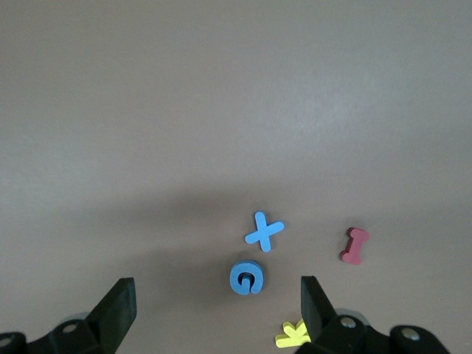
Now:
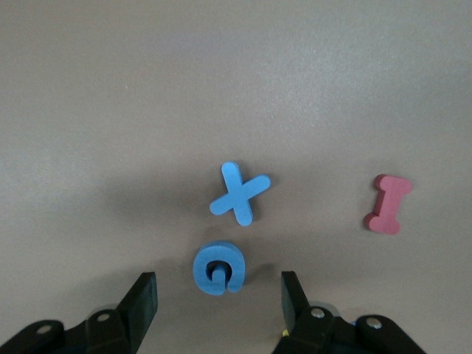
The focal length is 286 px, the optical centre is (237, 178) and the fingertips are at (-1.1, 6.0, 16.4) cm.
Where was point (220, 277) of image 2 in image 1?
[247, 283]
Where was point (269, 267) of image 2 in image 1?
[278, 280]
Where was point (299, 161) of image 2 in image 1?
[302, 215]
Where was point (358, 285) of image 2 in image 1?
[333, 295]
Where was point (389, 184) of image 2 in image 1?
[356, 233]
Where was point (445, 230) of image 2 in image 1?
[389, 265]
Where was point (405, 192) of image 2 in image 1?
[366, 240]
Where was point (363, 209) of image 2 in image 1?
[340, 247]
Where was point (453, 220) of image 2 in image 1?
[394, 259]
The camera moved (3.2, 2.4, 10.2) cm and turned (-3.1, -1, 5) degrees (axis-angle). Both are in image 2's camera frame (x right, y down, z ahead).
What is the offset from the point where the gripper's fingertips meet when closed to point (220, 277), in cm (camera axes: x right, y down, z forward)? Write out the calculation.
In image 1: (247, 283)
Lens distortion: small
Without the rotation = (247, 283) rotated by (3.1, 1, -5) degrees = (260, 264)
Shift in x = 260 − 220 = 40 px
Pixels from centre = 260 − 237 = 23 px
Depth = (focal length × move right − pixels from centre × move ahead) / shift = (286 × 3.2 − 23 × 10.2) / 40 = (915.2 − 234.6) / 40 = 680.6 / 40 = 17.0 cm
Right of the camera = (x − centre x) × depth / focal length = (220 − 237) × 17.0 / 286 = -1.0 cm
Down from the camera = (y − centre y) × depth / focal length = (277 − 178) × 17.0 / 286 = 5.9 cm
From the fingertips = (right, down, depth) − fingertips = (-1.0, 5.9, 17.0) − (-1.1, 6.0, 16.4) = (0.1, -0.1, 0.6) cm
Would the fingertips close on that exact spot? maybe
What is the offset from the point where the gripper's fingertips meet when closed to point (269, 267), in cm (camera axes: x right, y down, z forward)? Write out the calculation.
In image 1: (278, 280)
Lens distortion: small
Without the rotation = (278, 280) rotated by (3.1, 1, -5) degrees = (290, 259)
Shift in x = 290 − 269 = 21 px
Pixels from centre = 290 − 237 = 53 px
Depth = (focal length × move right − pixels from centre × move ahead) / shift = (286 × 3.2 − 53 × 10.2) / 21 = (915.2 − 540.6) / 21 = 374.6 / 21 = 17.8 cm
Right of the camera = (x − centre x) × depth / focal length = (269 − 237) × 17.8 / 286 = 2.0 cm
Down from the camera = (y − centre y) × depth / focal length = (267 − 178) × 17.8 / 286 = 5.5 cm
From the fingertips = (right, down, depth) − fingertips = (2.0, 5.5, 17.8) − (-1.1, 6.0, 16.4) = (3.1, -0.5, 1.4) cm
Would the fingertips close on that exact spot? maybe
